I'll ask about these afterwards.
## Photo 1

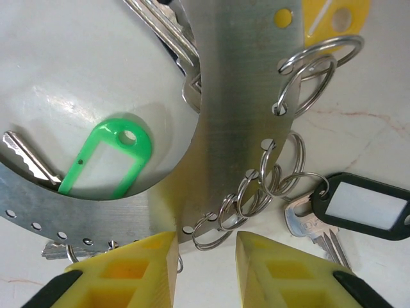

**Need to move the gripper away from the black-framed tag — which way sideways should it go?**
left

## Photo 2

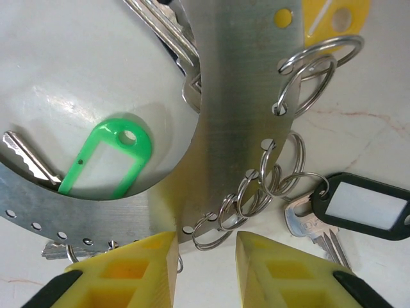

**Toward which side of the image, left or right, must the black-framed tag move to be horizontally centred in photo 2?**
left

